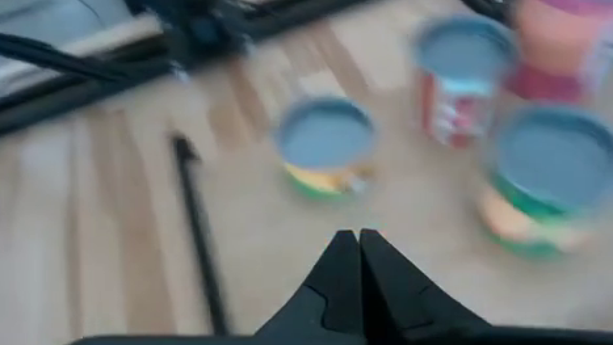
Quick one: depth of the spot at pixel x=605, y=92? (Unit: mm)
316

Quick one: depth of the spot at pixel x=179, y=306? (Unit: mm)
412

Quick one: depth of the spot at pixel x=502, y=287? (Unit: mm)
238

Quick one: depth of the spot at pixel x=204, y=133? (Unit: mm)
547

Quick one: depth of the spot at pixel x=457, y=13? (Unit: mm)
616

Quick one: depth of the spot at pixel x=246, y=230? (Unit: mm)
282

